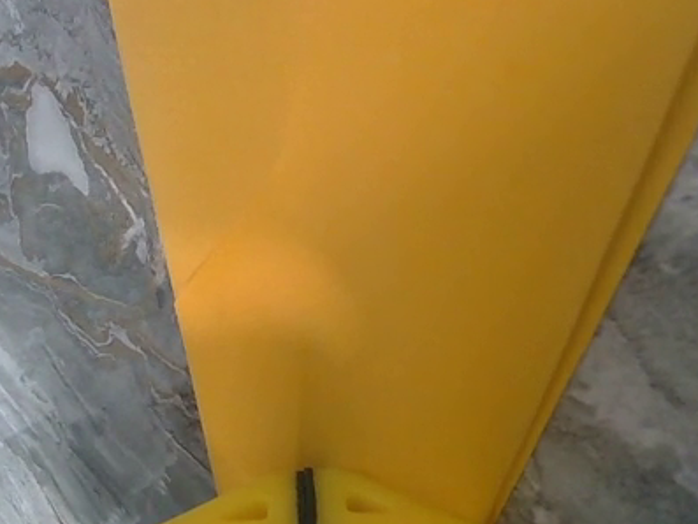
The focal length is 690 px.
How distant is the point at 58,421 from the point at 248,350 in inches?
3.41

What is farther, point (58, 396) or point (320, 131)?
point (58, 396)

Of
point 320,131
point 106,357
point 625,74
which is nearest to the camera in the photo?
point 625,74

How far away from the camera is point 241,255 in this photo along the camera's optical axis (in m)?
0.090

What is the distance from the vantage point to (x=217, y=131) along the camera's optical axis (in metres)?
0.086

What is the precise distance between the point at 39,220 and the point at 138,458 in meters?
0.051

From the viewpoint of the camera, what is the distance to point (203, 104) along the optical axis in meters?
0.087

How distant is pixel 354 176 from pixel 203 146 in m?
0.025

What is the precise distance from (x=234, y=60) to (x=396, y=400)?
0.044 meters

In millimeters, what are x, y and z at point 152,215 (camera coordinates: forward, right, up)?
(104, -30, 7)

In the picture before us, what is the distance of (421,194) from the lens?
0.230 feet

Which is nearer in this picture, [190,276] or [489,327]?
[489,327]

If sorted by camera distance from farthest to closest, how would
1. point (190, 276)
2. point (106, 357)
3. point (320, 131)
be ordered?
point (106, 357) > point (190, 276) > point (320, 131)

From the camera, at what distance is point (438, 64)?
2.54 inches

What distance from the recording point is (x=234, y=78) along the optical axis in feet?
0.268

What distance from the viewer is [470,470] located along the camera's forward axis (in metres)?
0.077

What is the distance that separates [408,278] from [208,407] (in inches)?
1.82

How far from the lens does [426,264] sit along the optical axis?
0.072 m

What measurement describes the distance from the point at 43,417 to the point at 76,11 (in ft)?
0.345

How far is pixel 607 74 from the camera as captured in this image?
0.180 feet

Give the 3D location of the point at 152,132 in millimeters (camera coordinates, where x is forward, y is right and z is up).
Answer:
(95, -28, 18)

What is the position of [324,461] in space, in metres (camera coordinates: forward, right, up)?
(0.091, -0.003, -0.026)

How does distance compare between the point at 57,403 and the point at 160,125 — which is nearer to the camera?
the point at 160,125
